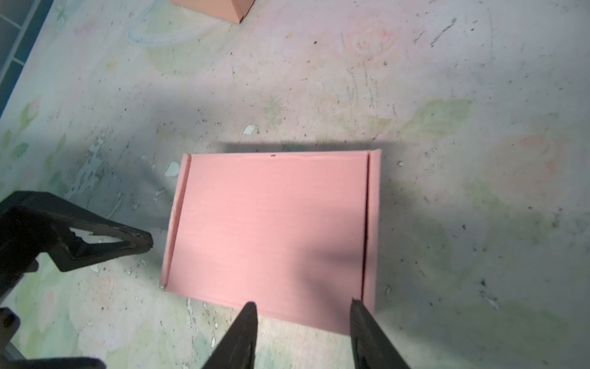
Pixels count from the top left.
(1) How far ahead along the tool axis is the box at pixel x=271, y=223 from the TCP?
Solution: The box at pixel x=271, y=223: 5.6 centimeters.
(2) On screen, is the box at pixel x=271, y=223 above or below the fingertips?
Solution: The box at pixel x=271, y=223 appears above the fingertips in the 2D image.
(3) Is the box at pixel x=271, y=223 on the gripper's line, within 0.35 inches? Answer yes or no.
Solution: no
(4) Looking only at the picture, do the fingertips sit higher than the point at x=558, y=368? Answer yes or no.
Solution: Yes.
